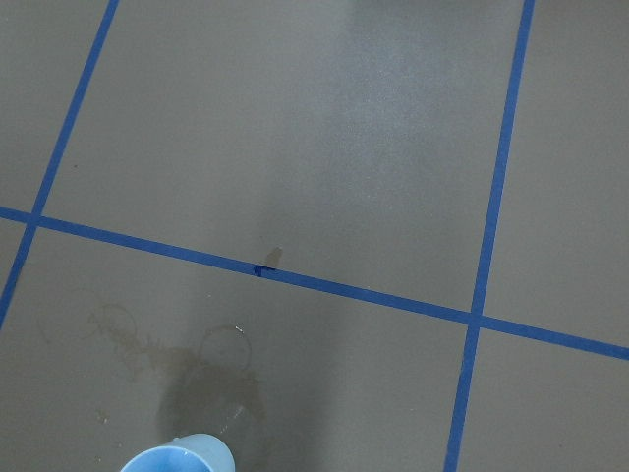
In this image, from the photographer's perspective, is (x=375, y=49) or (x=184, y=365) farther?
(x=375, y=49)

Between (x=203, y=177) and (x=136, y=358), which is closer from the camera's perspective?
(x=136, y=358)

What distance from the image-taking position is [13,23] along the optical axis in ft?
1.473

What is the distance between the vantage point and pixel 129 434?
0.375 metres

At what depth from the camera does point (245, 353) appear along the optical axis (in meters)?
0.385

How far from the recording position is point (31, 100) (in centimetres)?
43.3

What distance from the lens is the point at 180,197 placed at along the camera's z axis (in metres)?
0.412

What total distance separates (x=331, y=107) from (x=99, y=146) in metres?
0.219

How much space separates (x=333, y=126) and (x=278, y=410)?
25.5 cm

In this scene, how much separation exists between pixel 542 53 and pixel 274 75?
255 millimetres

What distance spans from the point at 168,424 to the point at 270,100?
29.9 cm

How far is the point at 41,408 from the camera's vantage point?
38.0 cm

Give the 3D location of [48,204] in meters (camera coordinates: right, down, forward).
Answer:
(-0.243, -0.028, 0.413)

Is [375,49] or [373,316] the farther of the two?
[375,49]

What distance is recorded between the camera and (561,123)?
16.40 inches

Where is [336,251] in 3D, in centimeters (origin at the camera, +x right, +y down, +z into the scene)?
(1.9, 1.5, 40.0)

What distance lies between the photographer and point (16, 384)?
0.384 meters

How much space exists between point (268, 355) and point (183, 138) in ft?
0.699

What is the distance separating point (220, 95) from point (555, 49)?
322 millimetres

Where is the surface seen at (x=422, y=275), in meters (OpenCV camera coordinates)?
(0.093, 0.036, 0.394)

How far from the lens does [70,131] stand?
0.427 m
